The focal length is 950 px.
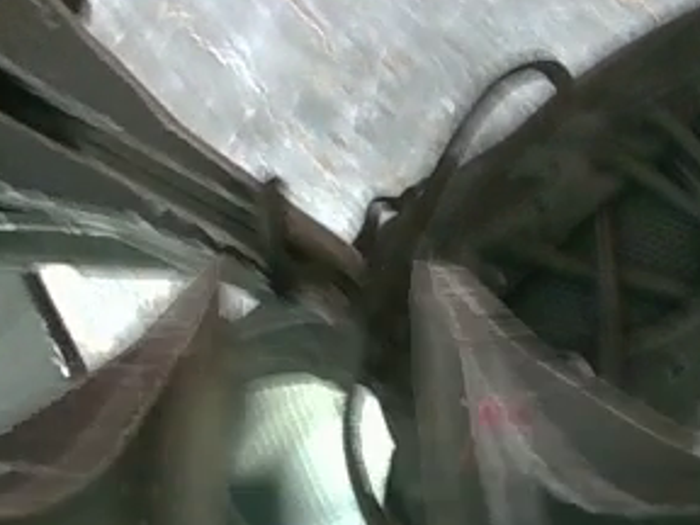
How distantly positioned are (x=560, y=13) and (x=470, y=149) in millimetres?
51

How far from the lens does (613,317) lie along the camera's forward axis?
0.596 ft

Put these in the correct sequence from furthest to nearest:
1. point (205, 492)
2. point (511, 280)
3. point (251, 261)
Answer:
point (511, 280) > point (251, 261) > point (205, 492)

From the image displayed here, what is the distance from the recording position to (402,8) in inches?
12.53

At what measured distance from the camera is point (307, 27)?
33.7 cm

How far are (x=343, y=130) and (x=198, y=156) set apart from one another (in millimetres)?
180

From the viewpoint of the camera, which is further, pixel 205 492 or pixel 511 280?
pixel 511 280

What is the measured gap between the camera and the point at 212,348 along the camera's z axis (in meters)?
0.110

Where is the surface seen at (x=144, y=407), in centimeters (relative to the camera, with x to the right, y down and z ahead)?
(-1.9, 1.3, 9.1)

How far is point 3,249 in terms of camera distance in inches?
7.45

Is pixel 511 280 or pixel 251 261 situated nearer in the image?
pixel 251 261

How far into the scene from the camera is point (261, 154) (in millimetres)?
346

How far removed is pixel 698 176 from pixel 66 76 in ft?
0.410

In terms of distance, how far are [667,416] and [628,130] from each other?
6.1 cm

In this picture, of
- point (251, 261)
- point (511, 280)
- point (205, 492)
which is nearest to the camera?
point (205, 492)

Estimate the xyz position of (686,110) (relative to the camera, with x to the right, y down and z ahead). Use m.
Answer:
(0.072, -0.032, 0.200)

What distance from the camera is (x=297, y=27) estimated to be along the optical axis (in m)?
0.340

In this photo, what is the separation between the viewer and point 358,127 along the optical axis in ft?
1.067

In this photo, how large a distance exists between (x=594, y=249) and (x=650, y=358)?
0.080 feet

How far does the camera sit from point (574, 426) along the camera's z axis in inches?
3.40

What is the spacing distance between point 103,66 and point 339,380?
3.58 inches

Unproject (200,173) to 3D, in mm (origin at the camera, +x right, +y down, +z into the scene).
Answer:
(-24, -15, 153)
